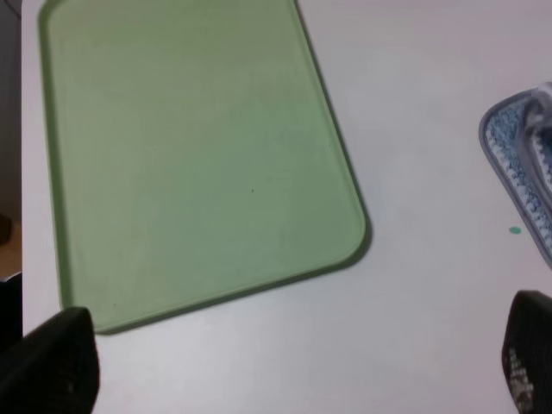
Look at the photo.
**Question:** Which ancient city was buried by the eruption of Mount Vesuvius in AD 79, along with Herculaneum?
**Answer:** Pompeii was buried by that eruption.

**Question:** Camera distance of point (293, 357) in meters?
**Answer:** 0.409

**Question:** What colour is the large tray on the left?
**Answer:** The large tray is light green.

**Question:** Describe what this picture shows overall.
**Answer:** A shallow, flat item with rounded corners and a raised rim lies empty on a pale tabletop. Part of a blue and white patterned item shows at the right edge, with a tiny speck on the table near it. Dark gripper parts are visible in the lower corners.

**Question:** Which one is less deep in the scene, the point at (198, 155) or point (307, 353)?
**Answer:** point (307, 353)

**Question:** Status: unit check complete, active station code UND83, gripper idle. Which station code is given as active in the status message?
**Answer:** The active station code is UND83.

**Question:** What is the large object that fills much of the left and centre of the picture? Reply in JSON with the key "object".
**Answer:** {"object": "tray"}

